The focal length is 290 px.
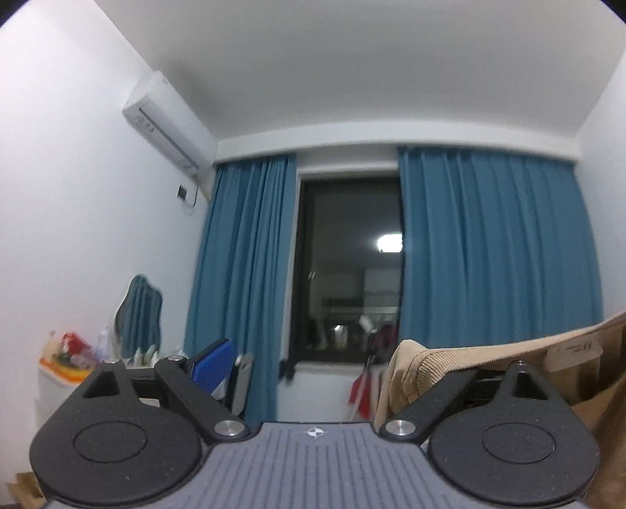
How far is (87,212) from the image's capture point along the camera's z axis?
112.7cm

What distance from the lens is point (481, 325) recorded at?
1.618m

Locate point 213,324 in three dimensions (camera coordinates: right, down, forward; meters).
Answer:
(-0.746, 0.367, 1.964)

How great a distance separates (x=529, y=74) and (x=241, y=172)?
2.310 metres

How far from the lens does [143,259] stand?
61.60 inches

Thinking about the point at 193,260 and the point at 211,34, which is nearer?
the point at 211,34

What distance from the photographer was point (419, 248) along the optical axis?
5.919 feet

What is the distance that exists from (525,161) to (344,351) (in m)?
2.026

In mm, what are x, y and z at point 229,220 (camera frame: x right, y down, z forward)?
(-686, -397, 2157)

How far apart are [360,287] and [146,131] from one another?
5.870 feet

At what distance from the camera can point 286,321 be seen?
78.11 inches

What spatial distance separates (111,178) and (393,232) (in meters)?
1.885

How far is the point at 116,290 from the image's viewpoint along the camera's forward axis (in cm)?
133.4

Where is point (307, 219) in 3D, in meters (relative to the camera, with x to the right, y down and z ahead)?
(-0.096, -0.410, 2.271)

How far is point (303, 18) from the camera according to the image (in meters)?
1.150

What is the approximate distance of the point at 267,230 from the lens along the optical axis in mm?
2036

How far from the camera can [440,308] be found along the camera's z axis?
1679 mm

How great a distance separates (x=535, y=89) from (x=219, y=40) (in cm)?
207.4

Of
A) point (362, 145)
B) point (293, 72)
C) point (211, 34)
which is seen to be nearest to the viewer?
point (211, 34)

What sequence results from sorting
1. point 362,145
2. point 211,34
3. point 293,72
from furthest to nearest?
1. point 362,145
2. point 293,72
3. point 211,34

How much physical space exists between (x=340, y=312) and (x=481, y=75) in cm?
191.3

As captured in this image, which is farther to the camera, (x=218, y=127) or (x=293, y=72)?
(x=218, y=127)

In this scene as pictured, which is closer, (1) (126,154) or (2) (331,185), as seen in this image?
(1) (126,154)
